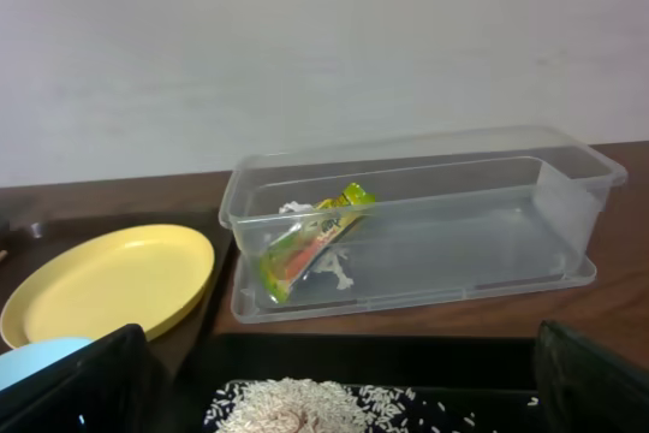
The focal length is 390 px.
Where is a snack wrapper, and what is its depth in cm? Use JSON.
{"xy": [295, 250], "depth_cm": 33.4}
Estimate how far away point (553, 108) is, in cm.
56.7
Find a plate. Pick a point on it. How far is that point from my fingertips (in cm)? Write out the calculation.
Where the fingertips would meet: at (332, 358), depth: about 9.5 cm
Plate: at (129, 277), depth: about 39.9 cm
Forward = object depth - fingertip depth = 39.9 - 9.5 = 30.4 cm
Right of the fingertips: about -20.9 cm
Down from the fingertips: about 2.9 cm
Straight-line distance = sqrt(forward^2 + right^2 + down^2) = sqrt(30.4^2 + (-20.9)^2 + 2.9^2) = 37.0 cm
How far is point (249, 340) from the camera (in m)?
0.276
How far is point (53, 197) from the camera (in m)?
0.596
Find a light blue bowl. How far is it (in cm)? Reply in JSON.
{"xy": [19, 362], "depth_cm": 25.9}
